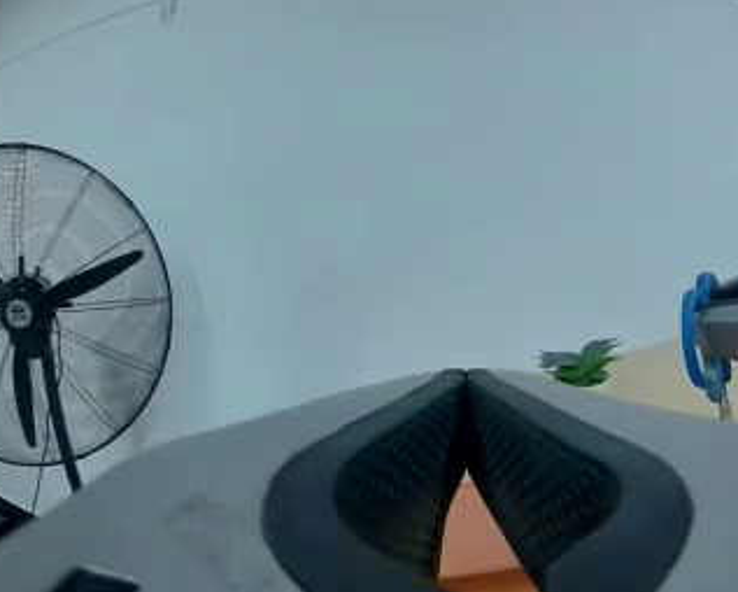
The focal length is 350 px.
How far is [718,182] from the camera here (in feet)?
2.47

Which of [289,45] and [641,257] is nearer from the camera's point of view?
[641,257]

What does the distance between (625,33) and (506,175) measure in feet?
2.35

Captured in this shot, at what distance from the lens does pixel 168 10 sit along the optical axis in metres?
0.94

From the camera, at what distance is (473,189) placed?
2.867 ft

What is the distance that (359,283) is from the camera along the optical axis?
0.94m

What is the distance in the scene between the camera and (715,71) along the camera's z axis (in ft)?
2.28

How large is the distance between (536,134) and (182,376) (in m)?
1.23

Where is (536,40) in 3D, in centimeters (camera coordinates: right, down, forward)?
(49.0, -76.9, 79.7)

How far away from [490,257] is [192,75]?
3.502ft

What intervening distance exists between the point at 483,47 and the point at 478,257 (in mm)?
637

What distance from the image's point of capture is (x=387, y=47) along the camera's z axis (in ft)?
2.84

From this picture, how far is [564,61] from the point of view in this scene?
0.79m

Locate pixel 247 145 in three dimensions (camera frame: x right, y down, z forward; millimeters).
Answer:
(-360, -406, 947)

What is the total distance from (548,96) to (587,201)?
0.34 metres

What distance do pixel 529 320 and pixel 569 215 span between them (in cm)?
31.3

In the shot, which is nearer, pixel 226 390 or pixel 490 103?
pixel 490 103

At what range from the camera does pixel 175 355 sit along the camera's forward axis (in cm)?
102.9

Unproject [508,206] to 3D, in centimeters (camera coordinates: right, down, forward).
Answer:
(37.0, -23.1, 86.5)

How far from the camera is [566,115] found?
812mm
